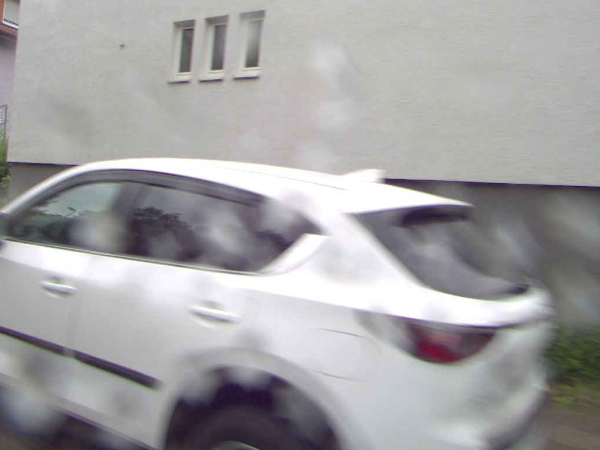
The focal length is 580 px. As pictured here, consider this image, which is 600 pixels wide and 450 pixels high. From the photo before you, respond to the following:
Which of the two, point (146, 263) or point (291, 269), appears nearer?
point (291, 269)

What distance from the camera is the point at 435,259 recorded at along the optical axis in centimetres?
213

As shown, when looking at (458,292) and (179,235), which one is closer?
(458,292)

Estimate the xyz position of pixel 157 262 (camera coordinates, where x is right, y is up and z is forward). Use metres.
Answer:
(-0.66, -0.17, 2.64)

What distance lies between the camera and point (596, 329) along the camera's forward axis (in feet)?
17.9

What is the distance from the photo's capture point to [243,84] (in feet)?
29.2

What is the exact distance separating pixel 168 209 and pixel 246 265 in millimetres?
573

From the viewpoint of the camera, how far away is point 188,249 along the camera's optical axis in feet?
8.46

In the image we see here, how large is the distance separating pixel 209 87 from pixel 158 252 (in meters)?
6.95

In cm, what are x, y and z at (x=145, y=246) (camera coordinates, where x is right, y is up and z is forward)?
(-75, -10, 275)

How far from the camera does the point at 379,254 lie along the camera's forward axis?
2215 mm

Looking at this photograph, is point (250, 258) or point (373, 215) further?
point (250, 258)

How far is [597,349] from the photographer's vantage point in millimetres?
5415

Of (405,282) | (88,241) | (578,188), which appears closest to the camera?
(405,282)

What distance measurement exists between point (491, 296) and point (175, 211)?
144 centimetres

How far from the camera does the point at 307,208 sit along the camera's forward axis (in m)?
2.43

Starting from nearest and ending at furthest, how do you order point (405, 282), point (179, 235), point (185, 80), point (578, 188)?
point (405, 282)
point (179, 235)
point (578, 188)
point (185, 80)

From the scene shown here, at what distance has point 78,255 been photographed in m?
2.84

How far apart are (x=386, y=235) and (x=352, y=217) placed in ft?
0.59

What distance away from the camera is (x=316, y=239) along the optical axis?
2.32 m

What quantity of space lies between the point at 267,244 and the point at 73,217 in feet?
3.93

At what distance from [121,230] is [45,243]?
18.5 inches

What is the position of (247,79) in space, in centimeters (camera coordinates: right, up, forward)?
(-83, 217, 887)
